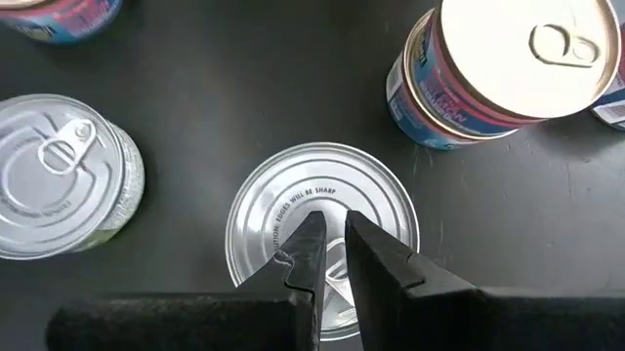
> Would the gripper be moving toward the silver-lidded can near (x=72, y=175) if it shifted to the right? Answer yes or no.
No
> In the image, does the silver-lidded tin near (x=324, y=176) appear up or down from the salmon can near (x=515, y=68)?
Down
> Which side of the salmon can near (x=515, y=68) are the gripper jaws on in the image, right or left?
Left
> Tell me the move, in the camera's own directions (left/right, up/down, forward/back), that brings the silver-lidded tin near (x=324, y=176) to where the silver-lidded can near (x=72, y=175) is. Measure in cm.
Left: 13.5 centimeters, up: 0.0 centimeters, forward: 2.3 centimeters
